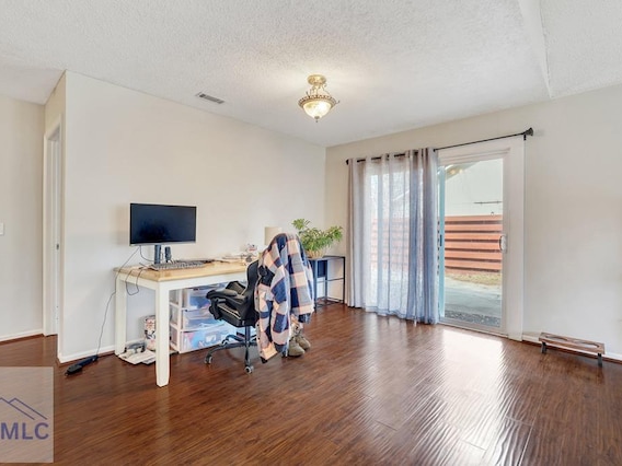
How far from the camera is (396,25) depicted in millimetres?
2106

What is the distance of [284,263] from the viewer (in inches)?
99.7

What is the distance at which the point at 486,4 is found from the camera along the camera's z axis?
6.31ft

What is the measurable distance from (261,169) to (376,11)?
2.58 metres

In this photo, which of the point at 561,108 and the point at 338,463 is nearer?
the point at 338,463

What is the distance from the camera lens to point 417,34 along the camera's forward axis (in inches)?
86.7

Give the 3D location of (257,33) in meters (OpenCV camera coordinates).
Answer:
(-0.37, -1.38, 2.19)

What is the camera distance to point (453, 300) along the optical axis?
4.11 m

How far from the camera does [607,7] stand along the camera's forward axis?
80.1 inches

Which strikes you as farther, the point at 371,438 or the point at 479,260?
the point at 479,260

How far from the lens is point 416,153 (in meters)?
4.18

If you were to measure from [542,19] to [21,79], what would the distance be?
4.24m

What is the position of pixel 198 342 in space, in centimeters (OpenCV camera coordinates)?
(-109, 107, 308)

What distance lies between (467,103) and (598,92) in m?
1.10

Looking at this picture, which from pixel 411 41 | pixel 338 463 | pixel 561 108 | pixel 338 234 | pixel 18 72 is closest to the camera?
pixel 338 463

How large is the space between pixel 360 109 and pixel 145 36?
223cm

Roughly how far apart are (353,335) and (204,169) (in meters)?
2.51

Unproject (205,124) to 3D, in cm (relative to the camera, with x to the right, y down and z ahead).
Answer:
(-121, -124, 362)

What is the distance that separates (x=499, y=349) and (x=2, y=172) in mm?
5254

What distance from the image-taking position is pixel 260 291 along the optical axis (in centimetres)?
252

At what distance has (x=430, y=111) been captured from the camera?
12.0 ft

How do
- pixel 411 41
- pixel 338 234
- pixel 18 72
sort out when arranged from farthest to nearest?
pixel 338 234 → pixel 18 72 → pixel 411 41
